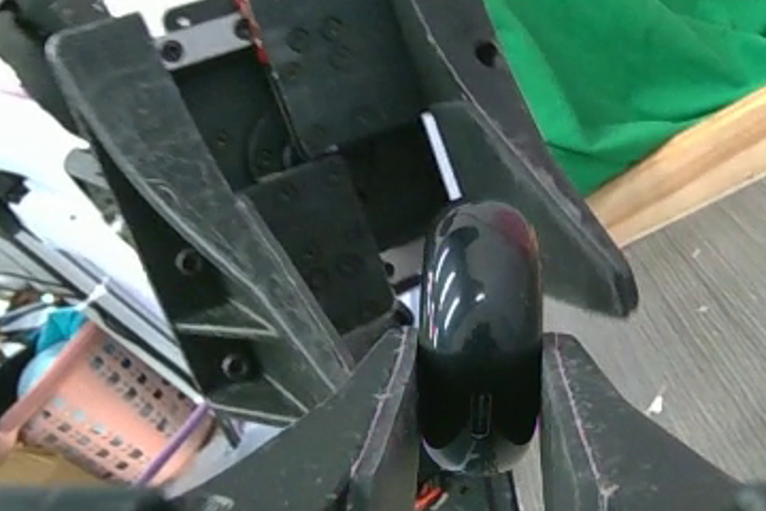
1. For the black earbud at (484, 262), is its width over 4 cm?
No
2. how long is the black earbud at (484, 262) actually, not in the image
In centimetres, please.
around 4.4 cm
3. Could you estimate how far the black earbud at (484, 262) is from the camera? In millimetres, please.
It's 130 mm away.
